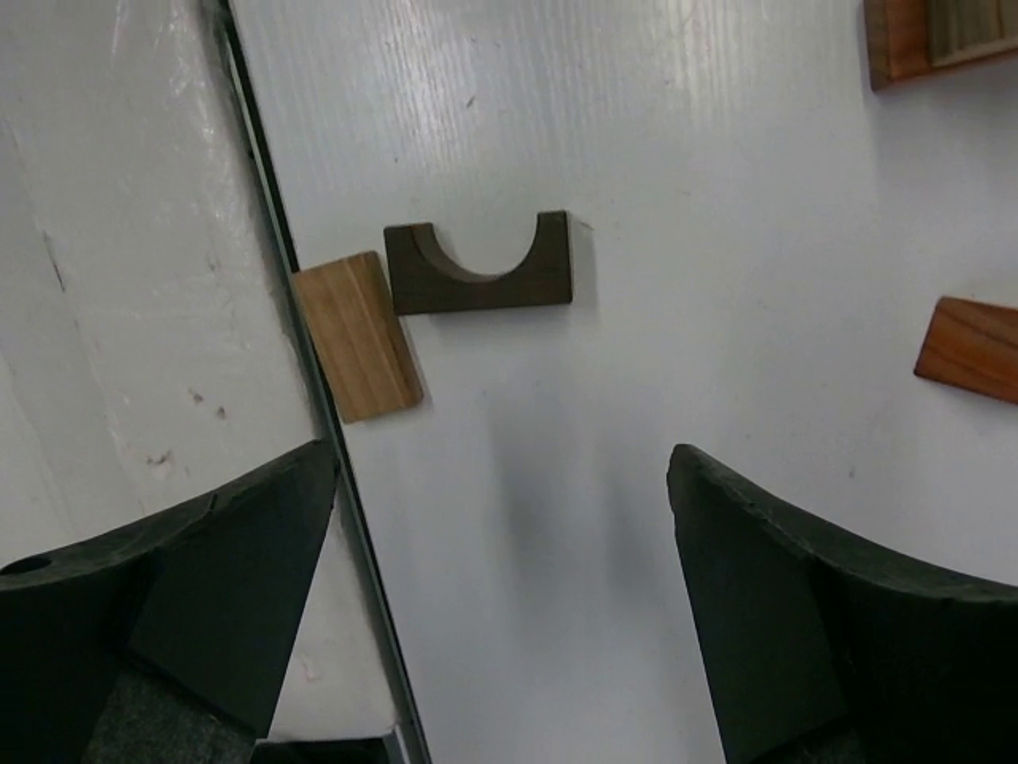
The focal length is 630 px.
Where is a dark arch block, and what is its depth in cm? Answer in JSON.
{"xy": [482, 295], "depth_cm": 20.4}
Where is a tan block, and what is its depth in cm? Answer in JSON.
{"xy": [358, 335], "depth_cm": 22.8}
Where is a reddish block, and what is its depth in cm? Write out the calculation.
Position in the image: (971, 347)
Edges: (965, 389), (988, 305)
Size in pixels = sqrt((988 - 965)^2 + (389 - 305)^2) = 87 px
Actual size ≈ 2.9 cm
Depth = focal length * actual size / size in pixels = 630 * 2.9 / 87 = 21.0 cm
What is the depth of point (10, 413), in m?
0.27
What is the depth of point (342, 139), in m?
0.22
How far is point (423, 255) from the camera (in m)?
0.20
